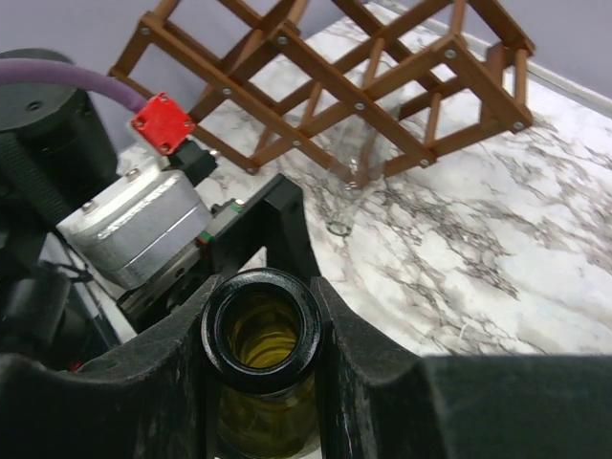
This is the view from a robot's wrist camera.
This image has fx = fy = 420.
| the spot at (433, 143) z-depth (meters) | 0.476 |
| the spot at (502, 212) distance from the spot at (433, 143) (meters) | 0.143 |
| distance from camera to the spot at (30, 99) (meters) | 0.177 |
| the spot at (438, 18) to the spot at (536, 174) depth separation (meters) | 0.196 |
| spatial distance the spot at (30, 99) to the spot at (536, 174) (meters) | 0.579 |
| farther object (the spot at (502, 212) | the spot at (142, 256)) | spot at (502, 212) |
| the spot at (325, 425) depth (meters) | 0.111 |
